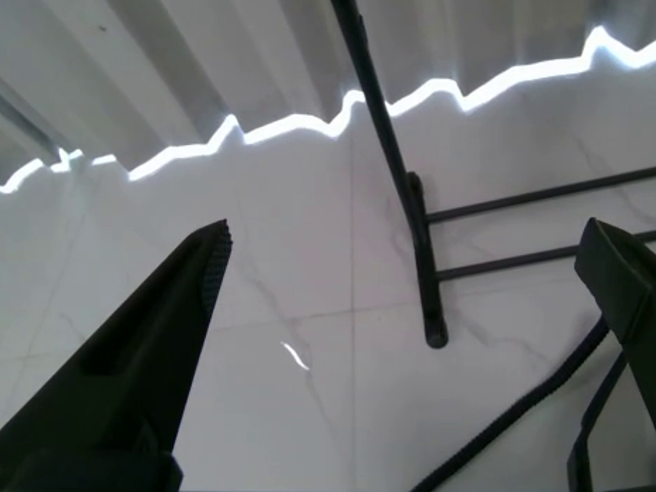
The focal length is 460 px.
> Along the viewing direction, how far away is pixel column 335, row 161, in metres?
1.089 m
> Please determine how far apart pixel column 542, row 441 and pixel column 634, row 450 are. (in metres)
0.126 m
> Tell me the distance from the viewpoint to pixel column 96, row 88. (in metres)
1.050 m
